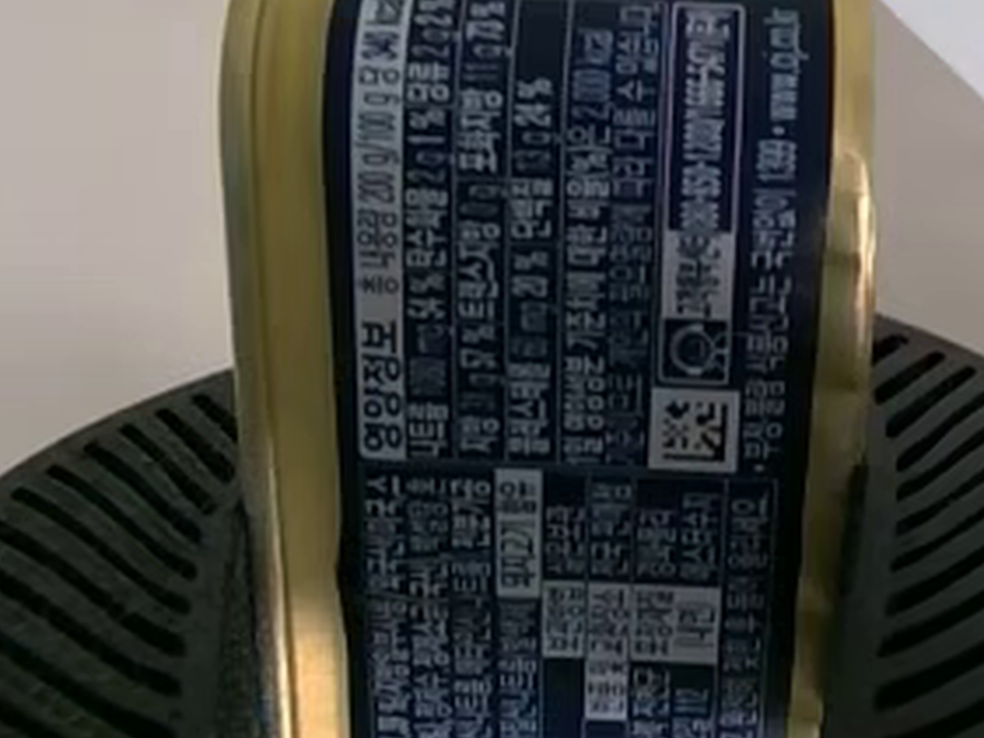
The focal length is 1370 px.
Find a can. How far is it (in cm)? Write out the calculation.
Pixel: (551, 215)
Endpoints: (239, 426), (863, 426)
Span in pixels = 863 − 239 = 624 px
Actual span ≈ 4.8 cm
Distance from the camera = focal length × actual span ÷ span in pixels = 1370 × 4.8 ÷ 624 = 10.5 cm
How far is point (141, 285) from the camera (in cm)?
48.0
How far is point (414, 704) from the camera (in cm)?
11.2
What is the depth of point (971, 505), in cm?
10.3
